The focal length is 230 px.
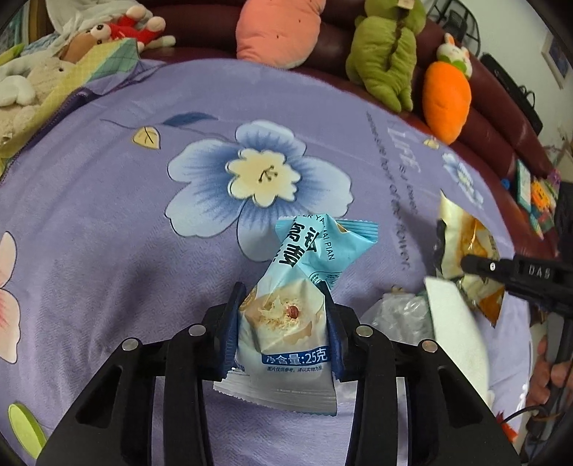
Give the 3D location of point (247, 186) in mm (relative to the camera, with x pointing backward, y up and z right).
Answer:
(-182, 38, -32)

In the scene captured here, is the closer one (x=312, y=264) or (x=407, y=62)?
(x=312, y=264)

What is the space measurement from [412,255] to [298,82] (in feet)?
1.015

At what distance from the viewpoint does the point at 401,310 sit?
11.9 centimetres

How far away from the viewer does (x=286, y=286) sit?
0.095 meters

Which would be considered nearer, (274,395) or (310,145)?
(274,395)

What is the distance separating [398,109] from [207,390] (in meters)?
0.708

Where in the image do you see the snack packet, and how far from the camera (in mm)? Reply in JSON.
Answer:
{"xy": [289, 324], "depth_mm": 88}

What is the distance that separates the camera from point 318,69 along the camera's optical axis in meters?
0.619

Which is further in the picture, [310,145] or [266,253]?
[310,145]

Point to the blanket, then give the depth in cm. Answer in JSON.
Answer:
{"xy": [101, 222], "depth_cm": 13.5}

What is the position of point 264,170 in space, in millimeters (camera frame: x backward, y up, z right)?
(-195, 55, -19)

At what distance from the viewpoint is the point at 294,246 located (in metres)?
0.104

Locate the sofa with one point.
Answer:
(498,118)

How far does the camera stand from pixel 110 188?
0.151 metres

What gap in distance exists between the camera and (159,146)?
188 mm

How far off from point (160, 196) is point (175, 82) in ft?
0.763

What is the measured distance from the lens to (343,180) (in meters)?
0.219

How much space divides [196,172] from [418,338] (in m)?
0.208

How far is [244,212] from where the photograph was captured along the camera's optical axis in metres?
0.170
